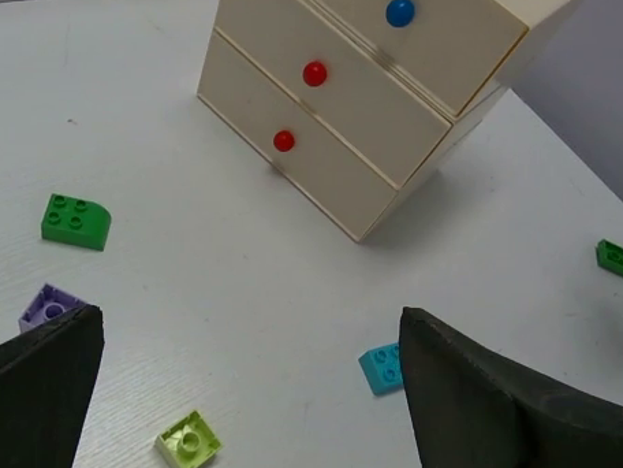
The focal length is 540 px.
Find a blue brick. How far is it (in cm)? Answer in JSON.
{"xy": [381, 368], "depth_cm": 42.7}
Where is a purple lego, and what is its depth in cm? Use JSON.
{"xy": [51, 301], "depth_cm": 35.6}
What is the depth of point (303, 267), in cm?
47.7
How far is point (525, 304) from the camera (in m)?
0.537
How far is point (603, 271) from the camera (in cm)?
60.1
